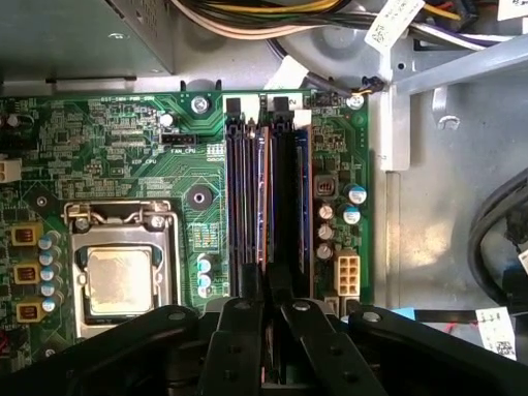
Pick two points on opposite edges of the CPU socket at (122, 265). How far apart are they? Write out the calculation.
Real size ~ 4.9 cm
Opposite edges: (73, 270), (178, 260)
Size in the image = sqrt((178 - 73)**2 + (270 - 260)**2) = 105 px
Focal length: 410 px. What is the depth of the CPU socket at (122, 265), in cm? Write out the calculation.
Depth = focal length * real size / size in the image = 410 * 4.9 / 105 = 19.1 cm
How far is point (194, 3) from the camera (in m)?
0.17
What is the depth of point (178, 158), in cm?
19.2
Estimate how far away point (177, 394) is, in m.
0.11
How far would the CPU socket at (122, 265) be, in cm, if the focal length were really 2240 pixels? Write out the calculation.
Depth = focal length * real size / size in the image = 2240 * 4.9 / 105 = 104.5 cm
